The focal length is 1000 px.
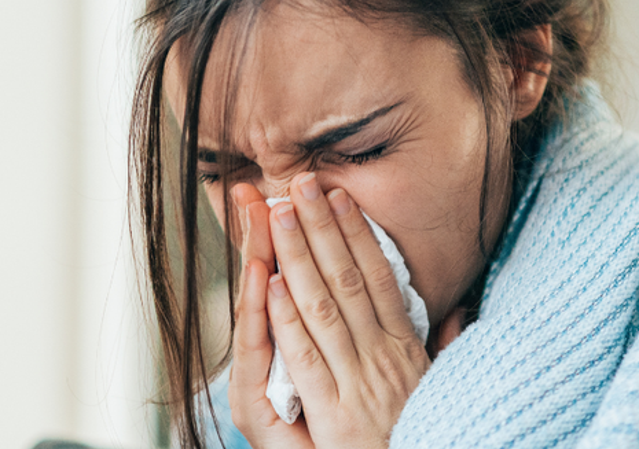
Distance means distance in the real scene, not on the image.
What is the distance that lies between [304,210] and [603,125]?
27cm

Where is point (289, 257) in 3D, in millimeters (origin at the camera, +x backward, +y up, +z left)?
(-748, -25, 23)

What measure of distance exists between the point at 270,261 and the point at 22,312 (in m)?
1.67

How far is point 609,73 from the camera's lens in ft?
3.66

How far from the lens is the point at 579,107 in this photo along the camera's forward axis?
0.87 metres

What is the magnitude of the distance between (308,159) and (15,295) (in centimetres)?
172

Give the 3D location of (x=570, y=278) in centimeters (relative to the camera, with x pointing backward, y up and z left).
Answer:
(-69, -4, -17)

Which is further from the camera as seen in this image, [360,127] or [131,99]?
[131,99]

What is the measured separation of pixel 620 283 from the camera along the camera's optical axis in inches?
26.7

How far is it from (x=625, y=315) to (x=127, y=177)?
41cm

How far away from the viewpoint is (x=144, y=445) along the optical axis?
2.25 m

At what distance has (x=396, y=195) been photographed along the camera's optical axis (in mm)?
742

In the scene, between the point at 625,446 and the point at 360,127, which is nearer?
the point at 625,446

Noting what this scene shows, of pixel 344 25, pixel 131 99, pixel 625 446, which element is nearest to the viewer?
pixel 625 446

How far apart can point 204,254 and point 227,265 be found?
85mm

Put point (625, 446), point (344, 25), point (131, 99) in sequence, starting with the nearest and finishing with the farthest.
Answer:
1. point (625, 446)
2. point (344, 25)
3. point (131, 99)

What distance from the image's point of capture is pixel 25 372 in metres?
2.30

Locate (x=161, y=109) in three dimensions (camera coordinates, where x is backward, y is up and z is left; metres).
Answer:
(-0.80, 0.09, 0.13)

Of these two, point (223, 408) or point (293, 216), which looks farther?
point (223, 408)

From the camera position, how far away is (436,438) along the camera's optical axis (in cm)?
61

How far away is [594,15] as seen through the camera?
100cm

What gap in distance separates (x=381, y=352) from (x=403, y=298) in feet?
0.16

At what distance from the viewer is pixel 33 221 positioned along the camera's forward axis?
2.31 meters
